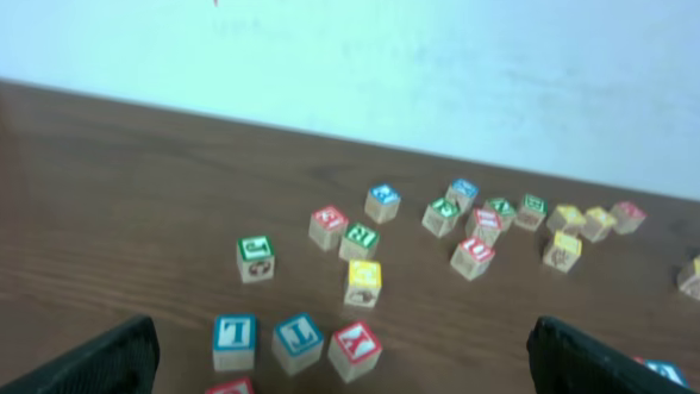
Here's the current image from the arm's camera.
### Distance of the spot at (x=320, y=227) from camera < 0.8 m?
yes

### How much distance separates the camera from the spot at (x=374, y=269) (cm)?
36.6

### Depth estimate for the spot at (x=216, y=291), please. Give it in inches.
13.9

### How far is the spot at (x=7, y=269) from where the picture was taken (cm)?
33.0

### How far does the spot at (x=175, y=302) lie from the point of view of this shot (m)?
0.335

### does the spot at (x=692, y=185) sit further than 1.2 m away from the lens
no

